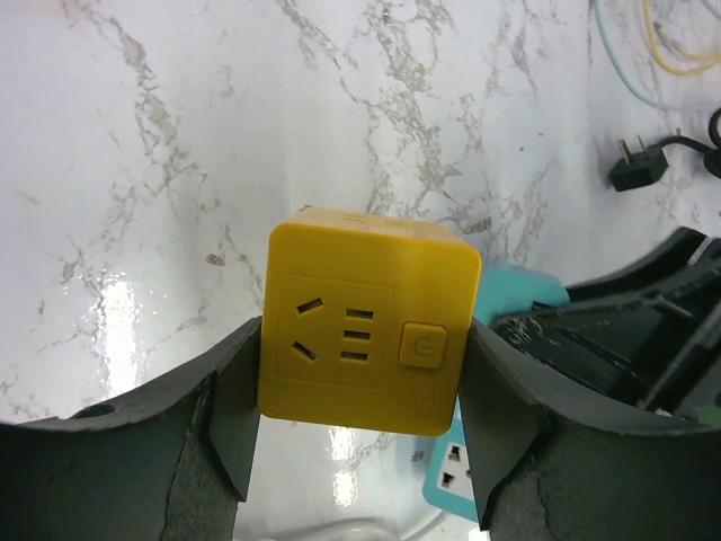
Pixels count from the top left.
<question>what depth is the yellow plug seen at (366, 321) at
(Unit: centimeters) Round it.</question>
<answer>12 cm</answer>
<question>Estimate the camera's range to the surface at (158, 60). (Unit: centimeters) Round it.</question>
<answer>24 cm</answer>
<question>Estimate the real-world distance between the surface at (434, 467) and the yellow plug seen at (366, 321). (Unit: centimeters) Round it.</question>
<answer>20 cm</answer>
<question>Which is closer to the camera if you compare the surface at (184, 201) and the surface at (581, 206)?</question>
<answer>the surface at (184, 201)</answer>
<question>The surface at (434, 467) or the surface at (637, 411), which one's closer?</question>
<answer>the surface at (637, 411)</answer>
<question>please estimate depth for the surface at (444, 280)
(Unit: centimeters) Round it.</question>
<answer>12 cm</answer>
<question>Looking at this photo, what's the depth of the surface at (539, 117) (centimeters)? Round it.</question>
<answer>34 cm</answer>
